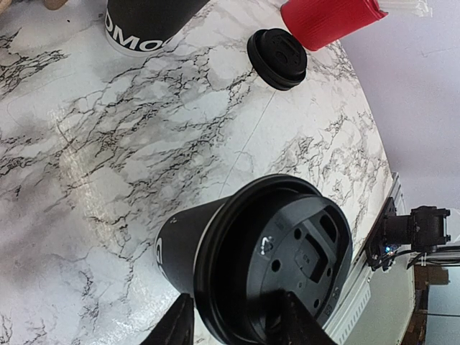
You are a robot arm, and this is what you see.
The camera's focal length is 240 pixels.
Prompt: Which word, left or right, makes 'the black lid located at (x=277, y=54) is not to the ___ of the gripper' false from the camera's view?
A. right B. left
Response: A. right

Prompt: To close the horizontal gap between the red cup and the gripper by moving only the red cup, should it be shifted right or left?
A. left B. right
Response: A. left

